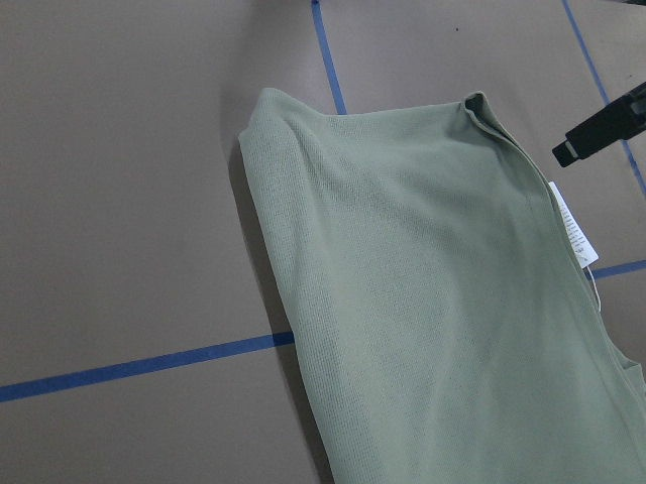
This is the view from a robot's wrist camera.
### Check whether the distance from the camera to the surface at (33, 457) exceeds 50 cm.
A) Yes B) No
B

### From where the camera stands, is the surface at (172, 388) or the surface at (424, 235) closer?
A) the surface at (424, 235) B) the surface at (172, 388)
B

### Report the depth value at the surface at (427, 269).
A) 43.7 cm B) 77.4 cm C) 24.7 cm
A

### Measure how much further back the surface at (490, 27) is relative to the surface at (225, 451).
A) 26.3 cm B) 15.8 cm
A

### In this image, is the surface at (198, 265) over 20 cm away from the camera?
A) No B) Yes
B

